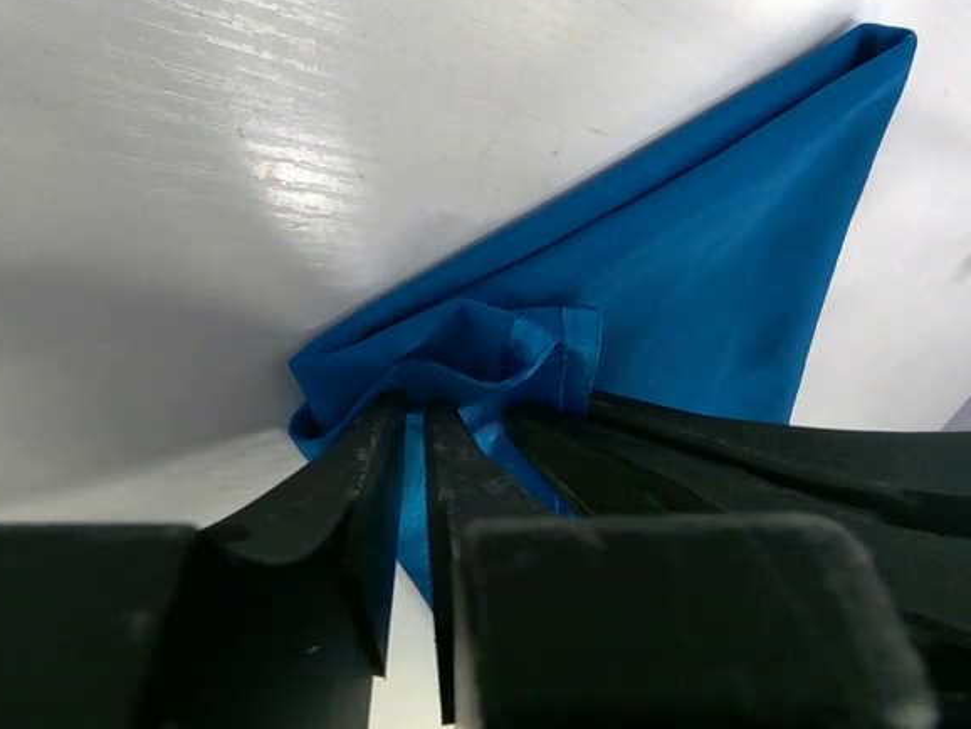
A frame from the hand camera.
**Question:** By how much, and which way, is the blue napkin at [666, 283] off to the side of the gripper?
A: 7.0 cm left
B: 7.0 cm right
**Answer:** B

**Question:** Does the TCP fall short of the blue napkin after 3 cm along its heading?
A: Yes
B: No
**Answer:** A

